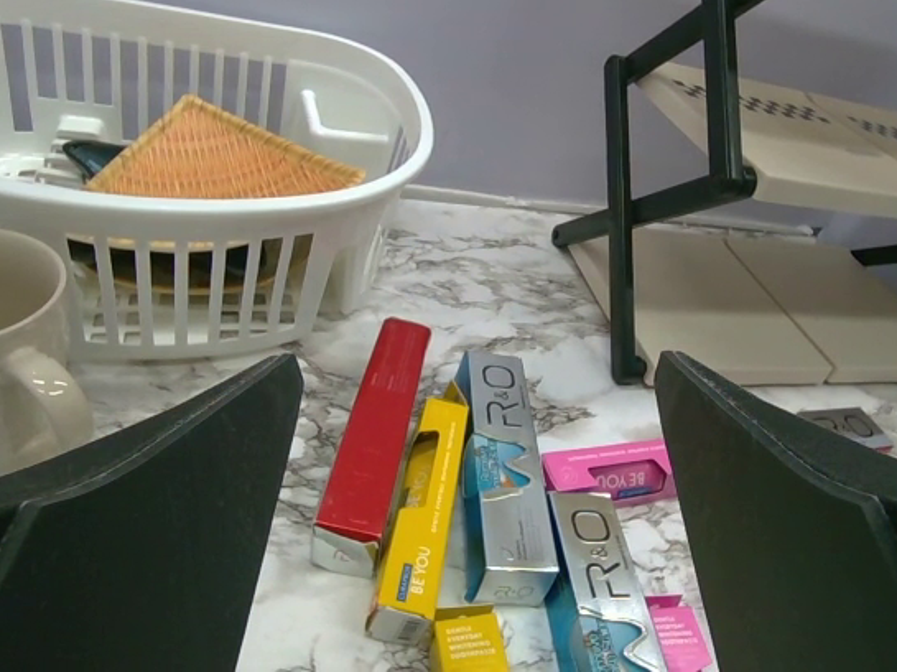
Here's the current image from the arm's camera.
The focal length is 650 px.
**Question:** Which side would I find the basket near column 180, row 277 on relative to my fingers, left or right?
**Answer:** left

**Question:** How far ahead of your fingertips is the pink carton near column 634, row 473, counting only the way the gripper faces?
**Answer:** about 12.2 centimetres

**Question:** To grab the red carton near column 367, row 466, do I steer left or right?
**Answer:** left

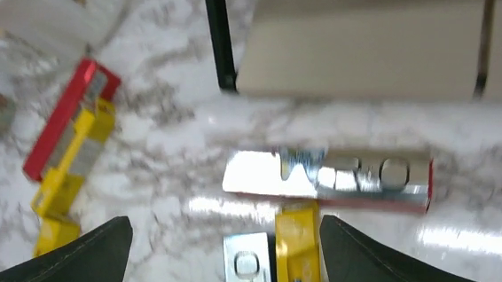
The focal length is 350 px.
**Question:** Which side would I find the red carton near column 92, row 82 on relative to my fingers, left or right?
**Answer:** left

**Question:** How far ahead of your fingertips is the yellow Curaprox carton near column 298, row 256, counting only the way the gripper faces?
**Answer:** about 6.7 centimetres

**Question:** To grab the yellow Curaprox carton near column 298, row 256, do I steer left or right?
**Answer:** right

